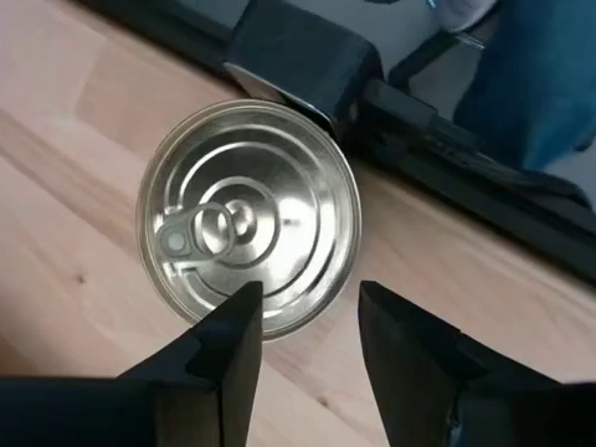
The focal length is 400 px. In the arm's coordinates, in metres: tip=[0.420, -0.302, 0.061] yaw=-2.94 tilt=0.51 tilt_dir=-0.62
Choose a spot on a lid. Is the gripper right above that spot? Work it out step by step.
Lid: pixel (247, 206)
Going straight down, the gripper lands at: (335, 286)
Error right in the picture: about -0.028 m
Error up in the picture: about 0.027 m
Picture right, in the arm's axes = (cos(yaw), sin(yaw)) = (cos(-2.94), sin(-2.94)) = (-0.980, -0.200)
Picture up, in the arm's axes = (-sin(yaw), cos(yaw)) = (0.200, -0.980)
Move = error right * picture right + error up * picture up = -0.028 * (-0.980, -0.200) + 0.027 * (0.200, -0.980) = (0.033, -0.021) m
New position = tip + move = (0.420, -0.302) + (0.033, -0.021) = (0.453, -0.323) m
Length of the move = sqrt(0.033^2 + (-0.021)^2) = 0.039 m
Lined up (within 0.02 m)? 0.039 >= 0.02, so no
